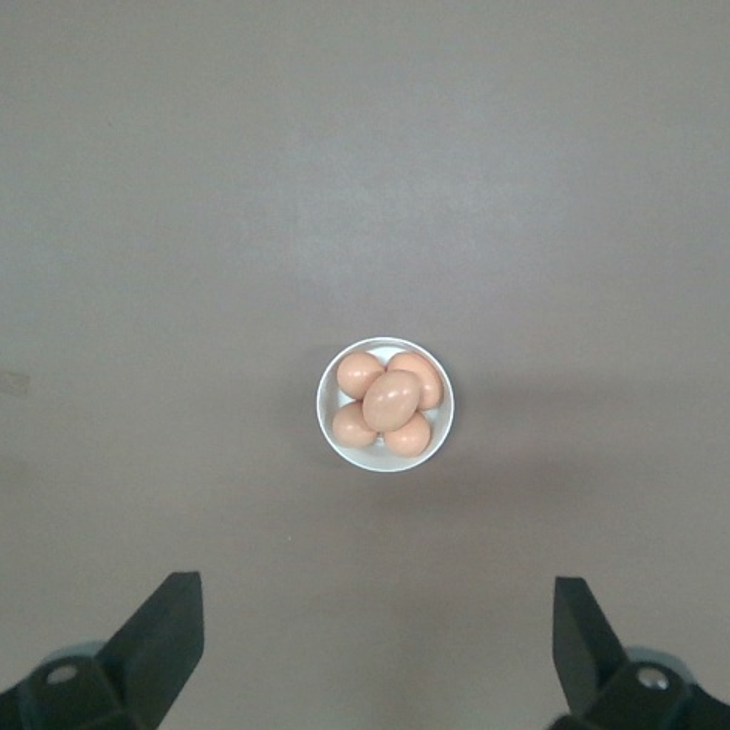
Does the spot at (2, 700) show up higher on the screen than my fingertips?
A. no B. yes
A. no
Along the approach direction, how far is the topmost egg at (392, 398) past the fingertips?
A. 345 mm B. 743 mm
A. 345 mm
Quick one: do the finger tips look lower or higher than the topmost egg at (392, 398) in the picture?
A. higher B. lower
B. lower
